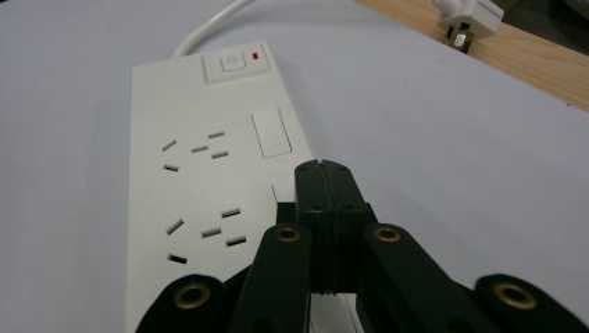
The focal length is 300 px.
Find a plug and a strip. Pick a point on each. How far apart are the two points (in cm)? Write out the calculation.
Plug: at (468, 15), depth: about 21.8 cm
Strip: at (202, 172), depth: about 13.7 cm
Difference in the image plane: about 20.4 cm
Depth difference = 21.8 - 13.7 = 8.1 cm
Total distance = sqrt(difference in the image plane^2 + depth difference^2) = sqrt(20.4^2 + 8.1^2) = 21.9 cm
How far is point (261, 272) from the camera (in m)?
0.060
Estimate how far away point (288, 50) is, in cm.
22.5
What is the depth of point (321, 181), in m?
0.093
